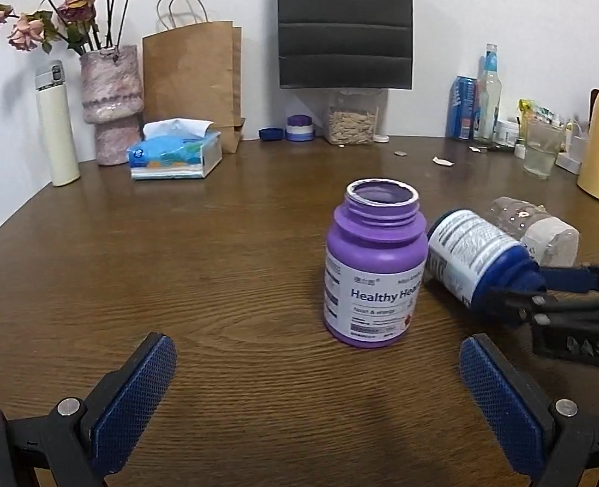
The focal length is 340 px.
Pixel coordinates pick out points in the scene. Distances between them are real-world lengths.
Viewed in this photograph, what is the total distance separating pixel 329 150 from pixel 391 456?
1.842 feet

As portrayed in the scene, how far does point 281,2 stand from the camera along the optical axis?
0.49 meters

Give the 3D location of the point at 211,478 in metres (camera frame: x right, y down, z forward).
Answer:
(-0.046, 0.120, 0.137)

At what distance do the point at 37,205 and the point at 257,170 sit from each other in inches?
15.52

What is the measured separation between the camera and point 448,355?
0.672 ft

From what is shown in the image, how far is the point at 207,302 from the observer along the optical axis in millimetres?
257

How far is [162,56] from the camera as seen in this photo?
1.843ft

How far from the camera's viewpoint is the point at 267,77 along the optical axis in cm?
65.9

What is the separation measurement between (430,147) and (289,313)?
1.938 ft

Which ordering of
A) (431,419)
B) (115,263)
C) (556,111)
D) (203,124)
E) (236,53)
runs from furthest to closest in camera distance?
(556,111)
(236,53)
(203,124)
(115,263)
(431,419)

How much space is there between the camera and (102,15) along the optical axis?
1.460ft

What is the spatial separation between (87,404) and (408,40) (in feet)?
2.21

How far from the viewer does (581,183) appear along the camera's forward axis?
1.610 ft

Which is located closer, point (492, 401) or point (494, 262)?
point (492, 401)

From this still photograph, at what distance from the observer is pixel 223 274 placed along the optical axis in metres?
0.29

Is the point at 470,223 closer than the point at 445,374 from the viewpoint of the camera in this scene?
No

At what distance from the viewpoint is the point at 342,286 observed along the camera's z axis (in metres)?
0.20

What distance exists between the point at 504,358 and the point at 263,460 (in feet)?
0.42

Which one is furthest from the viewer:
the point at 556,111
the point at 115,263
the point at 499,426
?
the point at 556,111

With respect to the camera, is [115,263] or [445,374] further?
[115,263]

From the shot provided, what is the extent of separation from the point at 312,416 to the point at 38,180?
2.957 feet

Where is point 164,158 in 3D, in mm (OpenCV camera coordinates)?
(-210, -130, 479)

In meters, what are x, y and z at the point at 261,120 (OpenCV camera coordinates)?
(-0.086, -0.271, 0.708)
